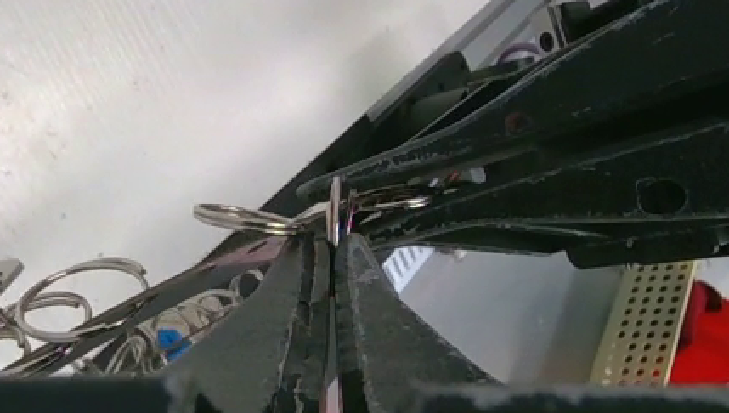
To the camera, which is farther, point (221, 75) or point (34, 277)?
point (221, 75)

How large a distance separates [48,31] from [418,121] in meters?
0.288

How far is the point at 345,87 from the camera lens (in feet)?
1.786

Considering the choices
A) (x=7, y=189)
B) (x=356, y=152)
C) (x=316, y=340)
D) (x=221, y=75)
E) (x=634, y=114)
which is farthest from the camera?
(x=356, y=152)

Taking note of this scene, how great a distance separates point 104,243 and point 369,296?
32.3 centimetres

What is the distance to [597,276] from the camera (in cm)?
79.7

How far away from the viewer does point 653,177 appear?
0.159 m

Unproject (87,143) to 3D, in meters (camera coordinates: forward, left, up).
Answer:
(0.393, 0.150, 0.034)

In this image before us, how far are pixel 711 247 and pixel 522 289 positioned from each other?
0.517 meters

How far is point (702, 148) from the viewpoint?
0.155m

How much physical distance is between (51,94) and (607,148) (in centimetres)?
31.0

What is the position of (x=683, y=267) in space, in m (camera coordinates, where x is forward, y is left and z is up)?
(0.787, -0.334, -0.063)

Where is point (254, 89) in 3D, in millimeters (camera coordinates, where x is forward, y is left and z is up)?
(480, 73, 77)

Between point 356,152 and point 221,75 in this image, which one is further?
point 356,152

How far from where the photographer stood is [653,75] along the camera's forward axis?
157 millimetres

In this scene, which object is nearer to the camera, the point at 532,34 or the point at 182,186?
the point at 182,186

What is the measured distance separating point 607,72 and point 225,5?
1.163 feet

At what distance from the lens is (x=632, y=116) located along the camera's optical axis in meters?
0.164

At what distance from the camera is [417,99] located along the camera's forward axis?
58.7cm

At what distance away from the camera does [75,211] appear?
38.5 centimetres

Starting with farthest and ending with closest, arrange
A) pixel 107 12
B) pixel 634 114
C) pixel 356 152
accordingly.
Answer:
pixel 356 152 → pixel 107 12 → pixel 634 114

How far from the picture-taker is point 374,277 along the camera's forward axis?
11.4cm

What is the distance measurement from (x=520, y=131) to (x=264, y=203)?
32.7 centimetres
